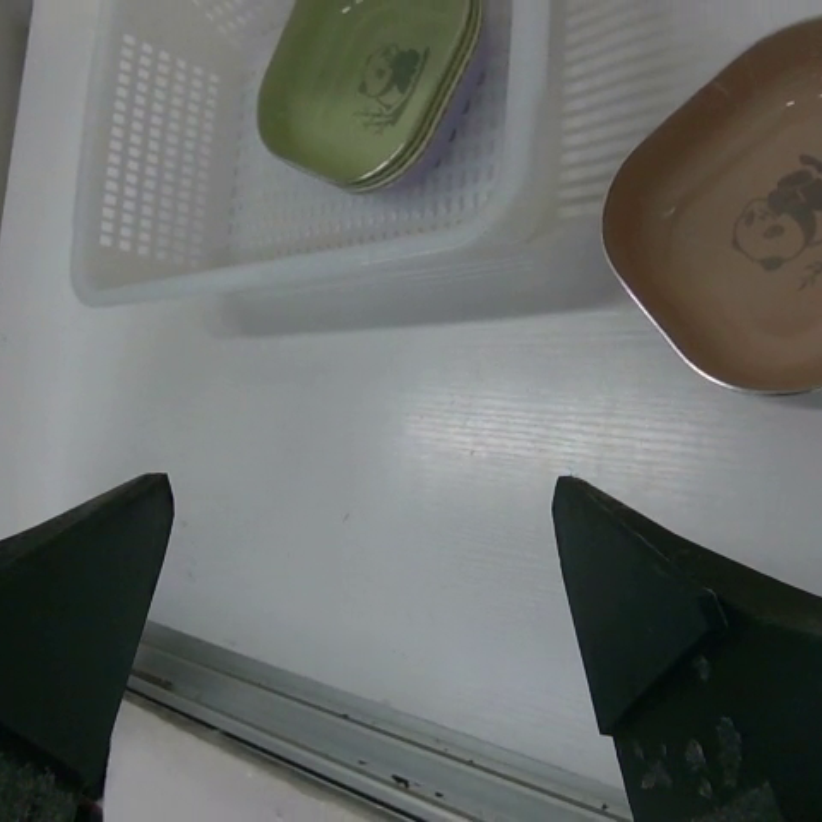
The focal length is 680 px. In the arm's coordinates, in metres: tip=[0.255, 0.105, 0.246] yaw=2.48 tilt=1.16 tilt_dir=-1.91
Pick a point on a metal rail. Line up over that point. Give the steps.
Metal rail: at (338, 738)
Where the gripper would land: (650, 514)
Gap right in the picture ≈ -0.203 m
Gap up in the picture ≈ -0.139 m
Picture right, in the arm's axes = (cos(yaw), sin(yaw)) = (cos(2.48), sin(2.48)) = (-0.789, 0.614)
Picture up, in the arm's axes = (-sin(yaw), cos(yaw)) = (-0.614, -0.789)
Move = gap right · picture right + gap up · picture up = -0.203 · (-0.789, 0.614) + (-0.139) · (-0.614, -0.789) = (0.246, -0.015) m
Goal = tip + move = (0.255, 0.105) + (0.246, -0.015) = (0.501, 0.090) m
Distance to move = √(0.246² + (-0.015)²) = 0.246 m
Lined up already (within 0.02 m)? 0.246 ≥ 0.02, so no
